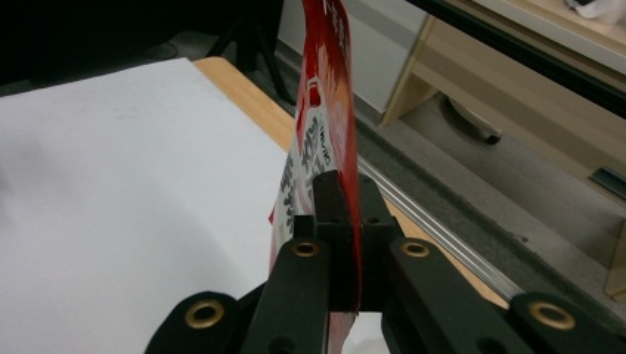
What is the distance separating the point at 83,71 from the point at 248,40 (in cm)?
76.2

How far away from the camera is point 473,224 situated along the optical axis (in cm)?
133.1

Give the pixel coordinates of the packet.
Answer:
(325,139)

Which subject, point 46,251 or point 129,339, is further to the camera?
point 46,251

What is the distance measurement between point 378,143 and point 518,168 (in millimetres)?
748

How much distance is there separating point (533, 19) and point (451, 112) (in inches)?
39.62

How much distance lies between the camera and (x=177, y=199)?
432 mm

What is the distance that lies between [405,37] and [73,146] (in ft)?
4.176

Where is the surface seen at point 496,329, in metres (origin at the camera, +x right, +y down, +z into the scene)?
(0.029, 0.024, 0.049)

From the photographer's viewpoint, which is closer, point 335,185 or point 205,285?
point 335,185

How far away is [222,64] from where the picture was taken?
68.8 centimetres

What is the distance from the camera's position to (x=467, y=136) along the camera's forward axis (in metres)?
1.729

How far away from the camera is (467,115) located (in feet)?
5.663

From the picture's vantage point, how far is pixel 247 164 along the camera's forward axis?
0.497 metres

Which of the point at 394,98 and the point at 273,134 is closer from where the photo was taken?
the point at 273,134

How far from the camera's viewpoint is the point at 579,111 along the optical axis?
1.057 metres

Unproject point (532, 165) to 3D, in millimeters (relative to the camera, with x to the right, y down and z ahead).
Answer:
(1153, -56, 1671)

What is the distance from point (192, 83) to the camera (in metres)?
0.602
